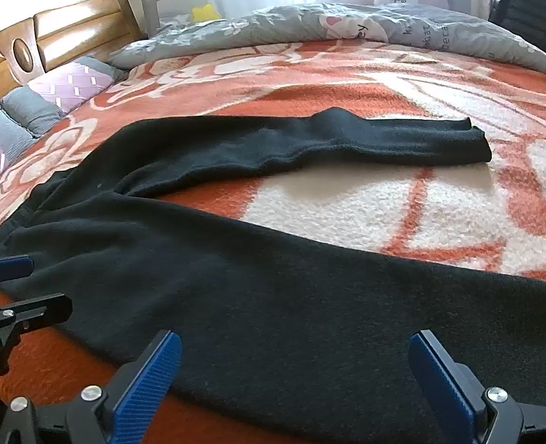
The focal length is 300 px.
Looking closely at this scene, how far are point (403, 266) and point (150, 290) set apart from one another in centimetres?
17.0

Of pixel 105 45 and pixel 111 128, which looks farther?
pixel 105 45

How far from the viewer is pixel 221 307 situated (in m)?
0.17

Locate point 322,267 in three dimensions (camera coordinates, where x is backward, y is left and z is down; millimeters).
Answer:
(-178, -31, 28)

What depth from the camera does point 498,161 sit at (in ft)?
0.84

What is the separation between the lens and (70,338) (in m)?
0.17

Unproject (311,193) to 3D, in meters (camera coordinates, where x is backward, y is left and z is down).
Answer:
(-0.256, -0.033, -0.025)

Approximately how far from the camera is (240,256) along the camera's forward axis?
0.661ft

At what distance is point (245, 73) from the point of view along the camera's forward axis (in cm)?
67.0

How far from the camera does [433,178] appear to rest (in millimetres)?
248

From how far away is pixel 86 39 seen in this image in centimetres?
116.5

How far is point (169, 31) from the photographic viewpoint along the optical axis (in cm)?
143.5

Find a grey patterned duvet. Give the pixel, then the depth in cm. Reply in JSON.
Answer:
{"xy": [345, 30], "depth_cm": 82.4}

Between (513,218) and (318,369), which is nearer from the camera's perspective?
(318,369)

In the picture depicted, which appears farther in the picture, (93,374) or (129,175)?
(129,175)

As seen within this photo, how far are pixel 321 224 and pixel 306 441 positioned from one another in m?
0.15

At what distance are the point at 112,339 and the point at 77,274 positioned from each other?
0.304 ft

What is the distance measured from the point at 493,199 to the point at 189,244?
0.27 metres
